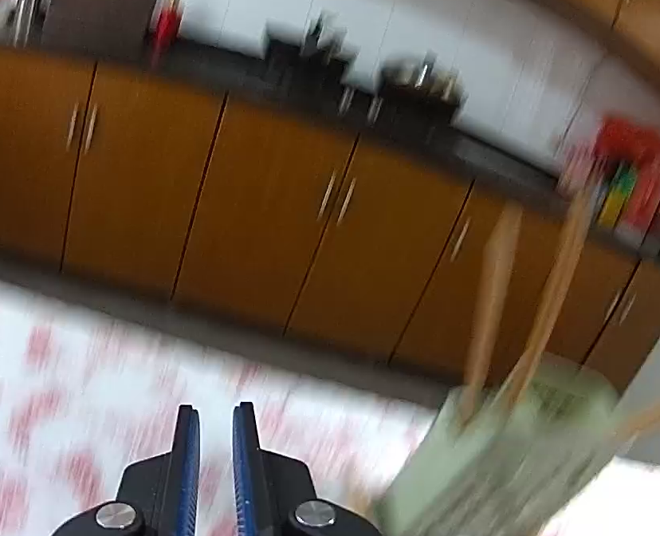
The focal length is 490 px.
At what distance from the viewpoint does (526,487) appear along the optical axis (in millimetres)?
280

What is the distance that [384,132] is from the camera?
4.495ft

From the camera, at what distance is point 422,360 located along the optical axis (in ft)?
5.60

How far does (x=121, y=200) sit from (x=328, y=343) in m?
0.82

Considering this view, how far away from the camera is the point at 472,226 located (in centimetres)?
150.0

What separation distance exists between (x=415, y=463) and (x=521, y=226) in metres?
1.36

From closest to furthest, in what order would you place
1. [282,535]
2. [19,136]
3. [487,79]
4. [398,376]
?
1. [282,535]
2. [19,136]
3. [398,376]
4. [487,79]

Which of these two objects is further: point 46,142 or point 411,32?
point 411,32

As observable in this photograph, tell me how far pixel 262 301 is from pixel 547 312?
138.1 centimetres

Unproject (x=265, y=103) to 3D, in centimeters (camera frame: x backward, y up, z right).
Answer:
(-128.8, 45.1, -16.3)

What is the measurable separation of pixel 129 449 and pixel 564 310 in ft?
5.57

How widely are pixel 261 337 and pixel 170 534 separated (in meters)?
1.58

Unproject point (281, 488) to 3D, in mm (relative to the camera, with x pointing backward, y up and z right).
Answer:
(-85, -41, -8)

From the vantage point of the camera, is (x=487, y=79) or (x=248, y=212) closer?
(x=248, y=212)

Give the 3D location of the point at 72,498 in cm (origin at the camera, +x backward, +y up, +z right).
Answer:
(-24.0, -13.9, -14.8)

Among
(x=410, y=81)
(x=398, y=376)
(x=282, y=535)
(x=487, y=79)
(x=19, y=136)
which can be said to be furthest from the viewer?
(x=487, y=79)

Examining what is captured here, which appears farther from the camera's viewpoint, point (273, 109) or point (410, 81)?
point (410, 81)

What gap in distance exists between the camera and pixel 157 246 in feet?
4.71

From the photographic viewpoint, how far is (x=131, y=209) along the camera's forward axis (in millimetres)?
1371

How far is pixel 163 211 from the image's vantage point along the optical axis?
1.39m

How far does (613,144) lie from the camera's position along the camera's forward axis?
1.87m

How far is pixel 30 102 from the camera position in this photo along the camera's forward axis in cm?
118.8

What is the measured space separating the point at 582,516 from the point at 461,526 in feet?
0.76
